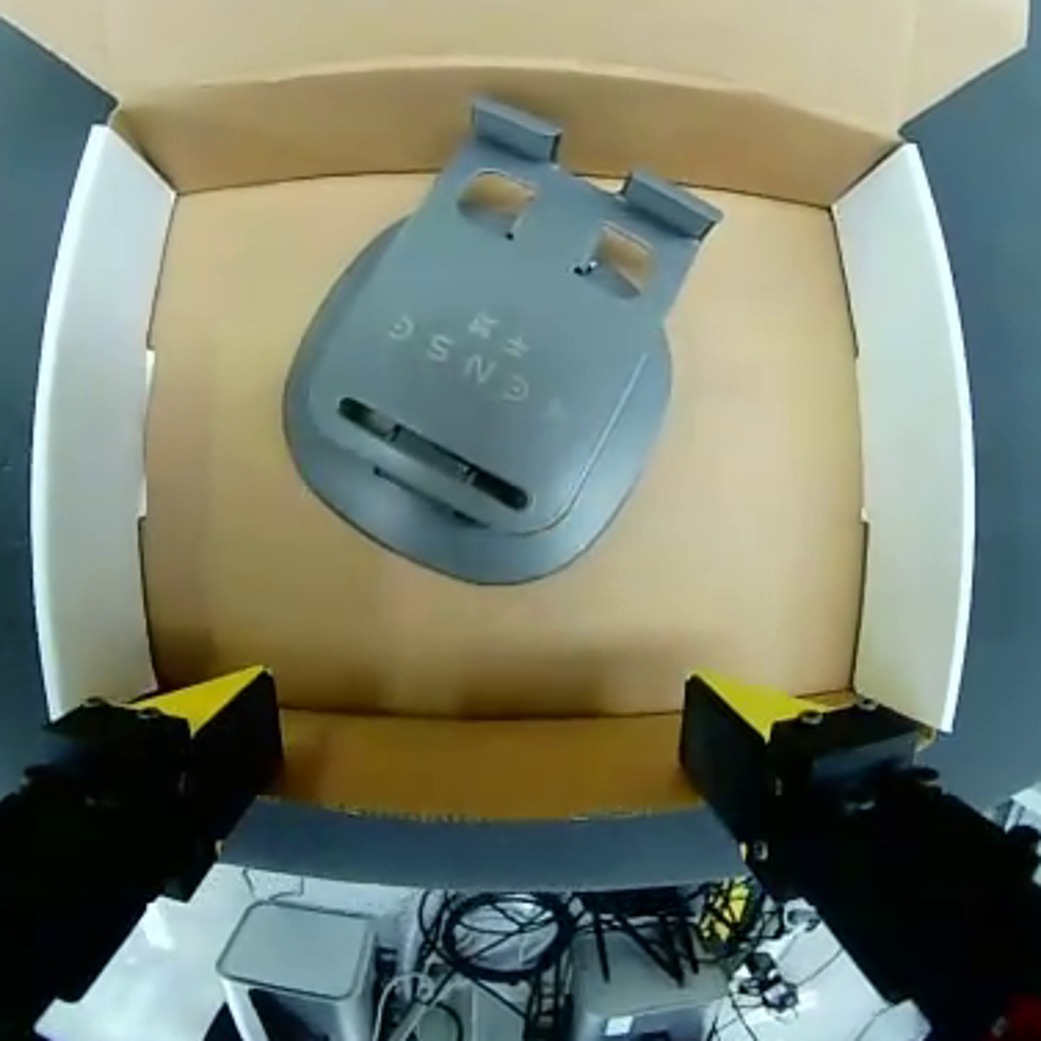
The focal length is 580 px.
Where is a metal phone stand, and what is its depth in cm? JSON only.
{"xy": [470, 393], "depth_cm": 11.0}
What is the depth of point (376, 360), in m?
0.110
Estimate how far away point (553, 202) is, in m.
0.112
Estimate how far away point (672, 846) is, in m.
0.128
